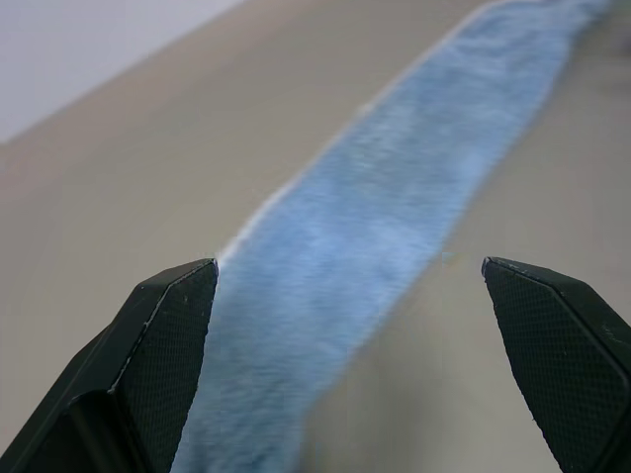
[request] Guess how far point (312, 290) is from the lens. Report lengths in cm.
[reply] Seen from the camera, point (312, 290) lies at a depth of 18.2 cm.
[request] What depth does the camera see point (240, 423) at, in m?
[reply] Looking through the camera, point (240, 423) is about 0.147 m away.
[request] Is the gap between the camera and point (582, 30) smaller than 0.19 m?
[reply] No
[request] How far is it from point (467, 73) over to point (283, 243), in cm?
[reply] Measured point to point, point (467, 73) and point (283, 243) are 17.9 cm apart.
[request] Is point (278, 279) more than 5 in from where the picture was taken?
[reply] Yes
